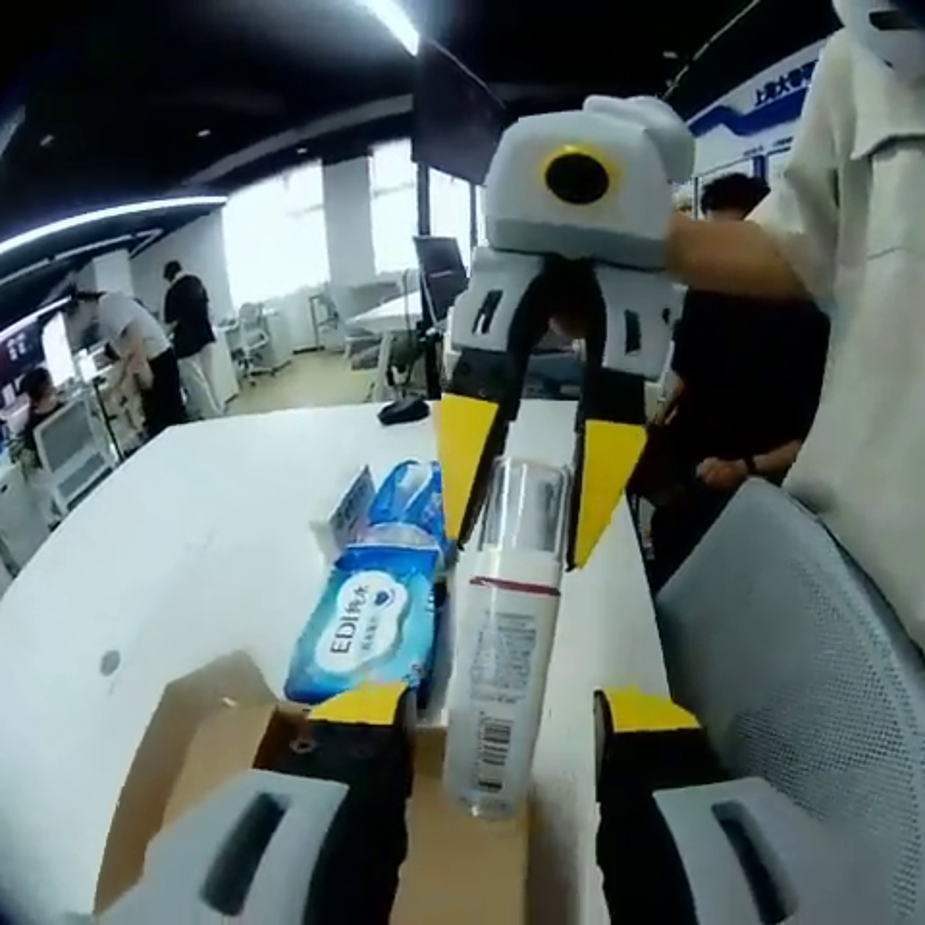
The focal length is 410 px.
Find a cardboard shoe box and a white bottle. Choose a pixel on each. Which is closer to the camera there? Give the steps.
Cardboard shoe box: at (220, 717), depth ~ 21.9 cm
White bottle: at (511, 602), depth ~ 11.2 cm
Depths: 11.2 < 21.9
Answer: white bottle
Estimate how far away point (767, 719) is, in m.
0.226
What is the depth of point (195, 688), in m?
0.226
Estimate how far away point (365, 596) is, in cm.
33.6
